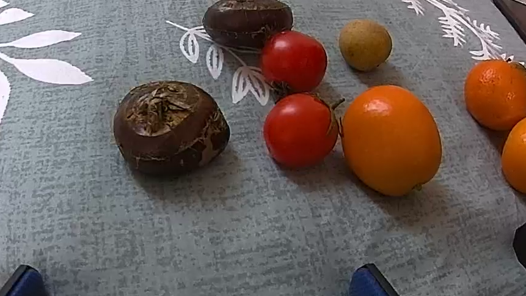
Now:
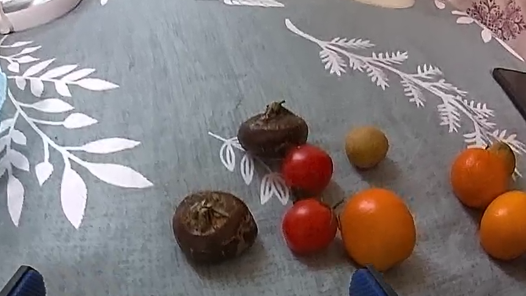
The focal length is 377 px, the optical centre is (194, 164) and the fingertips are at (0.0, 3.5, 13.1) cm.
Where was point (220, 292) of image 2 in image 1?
[178, 219]
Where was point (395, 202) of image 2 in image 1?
[415, 104]
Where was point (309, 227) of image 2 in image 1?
[300, 132]
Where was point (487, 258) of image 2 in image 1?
[512, 192]
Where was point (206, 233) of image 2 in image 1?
[159, 133]
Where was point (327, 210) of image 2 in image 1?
[325, 108]
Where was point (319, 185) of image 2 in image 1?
[309, 81]
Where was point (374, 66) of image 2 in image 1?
out of view
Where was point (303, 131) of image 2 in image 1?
[288, 16]
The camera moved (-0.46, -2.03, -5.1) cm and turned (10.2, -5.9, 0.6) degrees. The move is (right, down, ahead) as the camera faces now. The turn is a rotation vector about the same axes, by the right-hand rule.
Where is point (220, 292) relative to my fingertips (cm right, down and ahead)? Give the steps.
In image 1: (178, 219)
Lens distortion: small
With the camera's turn undone = (178, 219) rotated by (-10.2, 5.9, -0.6) degrees = (218, 290)
Shift in x = 218 - 220 = -2 px, too small to triangulate
Depth ≈ 16.9 cm
Right of the camera ≈ 1.2 cm
Down from the camera ≈ 6.0 cm
From the fingertips = (right, down, depth) - fingertips = (1.2, 6.0, 16.9) - (0.0, 3.5, 13.1) = (1.2, 2.5, 3.8) cm
Between the fingers? no
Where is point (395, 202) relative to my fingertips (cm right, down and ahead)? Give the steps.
In image 1: (415, 104)
Lens distortion: large, but it mostly cancels out here
With the camera's turn undone = (415, 104) rotated by (-10.2, 5.9, -0.6) degrees = (467, 167)
Shift in x = 467 - 395 = 72 px
Pixels from centre = 467 - 194 = 273 px
Depth = (focal length * move right - pixels from centre * move ahead) / shift = (377 * (-0.46) - 273 * (-5.1)) / 72 = (-173.42 - (-1392.3)) / 72 = 1218.88 / 72 = 16.9 cm
Right of the camera ≈ 10.1 cm
Down from the camera ≈ 1.9 cm
From the fingertips = (right, down, depth) - fingertips = (10.1, 1.9, 16.9) - (0.0, 3.5, 13.1) = (10.1, -1.6, 3.8) cm
Between the fingers? no
